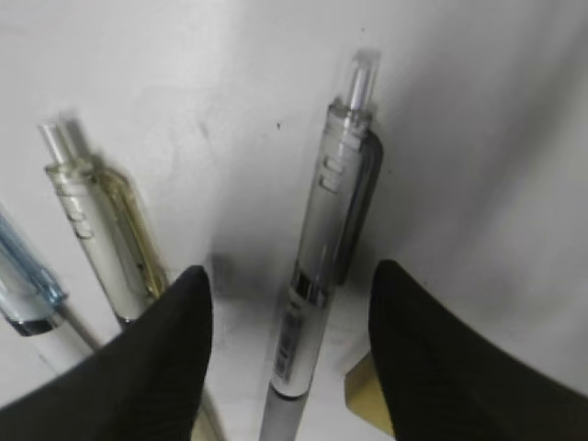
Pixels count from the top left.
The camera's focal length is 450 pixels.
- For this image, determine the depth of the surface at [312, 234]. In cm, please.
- around 11.4 cm
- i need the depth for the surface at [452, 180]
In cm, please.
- around 11.4 cm
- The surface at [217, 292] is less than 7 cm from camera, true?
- no
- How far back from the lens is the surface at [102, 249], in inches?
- around 4.6 in
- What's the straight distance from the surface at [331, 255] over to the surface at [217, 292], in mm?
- around 38 mm
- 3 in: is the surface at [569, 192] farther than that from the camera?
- yes
